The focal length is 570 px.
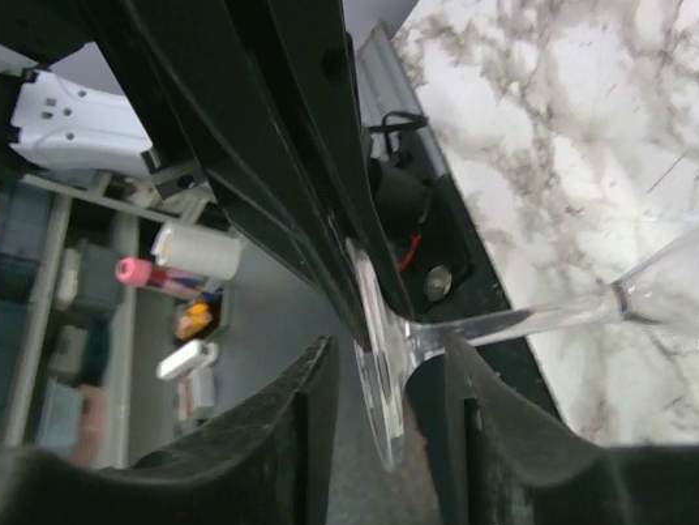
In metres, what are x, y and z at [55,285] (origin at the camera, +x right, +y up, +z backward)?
(-1.115, -0.089, -2.296)

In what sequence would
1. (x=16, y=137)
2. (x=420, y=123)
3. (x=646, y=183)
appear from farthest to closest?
(x=420, y=123) → (x=16, y=137) → (x=646, y=183)

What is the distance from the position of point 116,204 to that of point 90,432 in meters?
1.01

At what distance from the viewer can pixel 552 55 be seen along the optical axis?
0.43 m

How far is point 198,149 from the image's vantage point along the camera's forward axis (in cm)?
17.9

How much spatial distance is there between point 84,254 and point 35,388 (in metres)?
0.64

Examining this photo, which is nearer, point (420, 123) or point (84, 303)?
point (420, 123)

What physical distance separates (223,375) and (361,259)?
0.70 meters

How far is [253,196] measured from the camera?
0.18m

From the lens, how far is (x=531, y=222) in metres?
0.41

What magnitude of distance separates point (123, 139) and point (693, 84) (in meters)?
0.39

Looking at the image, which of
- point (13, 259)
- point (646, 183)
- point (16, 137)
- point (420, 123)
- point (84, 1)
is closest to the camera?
point (84, 1)

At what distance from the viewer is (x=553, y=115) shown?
16.32 inches

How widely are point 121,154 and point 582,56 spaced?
0.35 metres

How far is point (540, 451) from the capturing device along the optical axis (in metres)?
0.07

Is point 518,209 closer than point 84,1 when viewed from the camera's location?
No

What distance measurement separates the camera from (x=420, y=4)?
62.3 centimetres

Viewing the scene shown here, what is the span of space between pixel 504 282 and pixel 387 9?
0.42 meters

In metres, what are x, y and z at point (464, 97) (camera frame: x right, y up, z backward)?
(0.107, 0.151, -0.514)

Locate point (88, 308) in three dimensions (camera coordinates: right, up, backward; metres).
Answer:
(-1.010, -0.183, -2.325)

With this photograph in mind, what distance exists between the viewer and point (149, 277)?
977mm

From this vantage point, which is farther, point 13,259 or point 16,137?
point 13,259

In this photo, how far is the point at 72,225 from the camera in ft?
8.38
